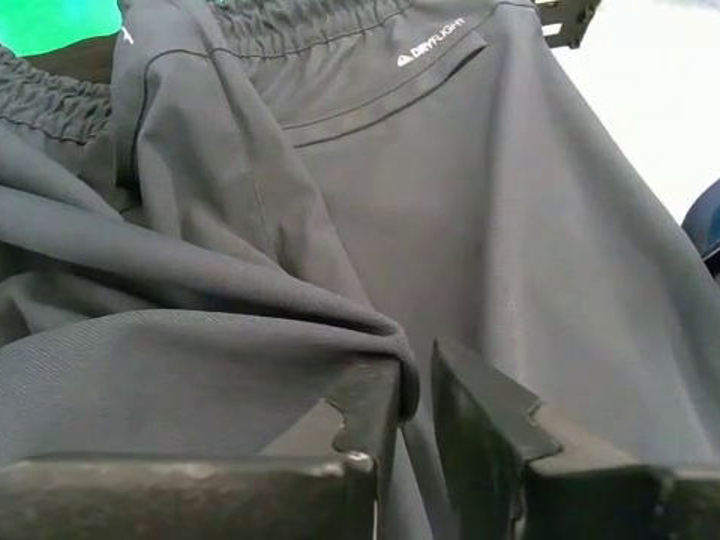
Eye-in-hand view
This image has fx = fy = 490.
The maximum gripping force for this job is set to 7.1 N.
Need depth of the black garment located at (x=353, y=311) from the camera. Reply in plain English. As far as I can tell, the black garment located at (x=353, y=311) is 0.164 metres from the camera.
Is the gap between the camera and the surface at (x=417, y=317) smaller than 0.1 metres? no
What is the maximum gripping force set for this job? 7.1 N.
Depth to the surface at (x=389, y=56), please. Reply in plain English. From where the picture was taken, the surface at (x=389, y=56) is about 0.299 metres away.
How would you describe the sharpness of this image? Somewhat soft and slightly blurred.
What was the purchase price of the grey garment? The photo does not show its price.
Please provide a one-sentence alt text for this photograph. A gripper's dark jaws hold a fold of grey fabric beside a garment with an elasticated waistband.
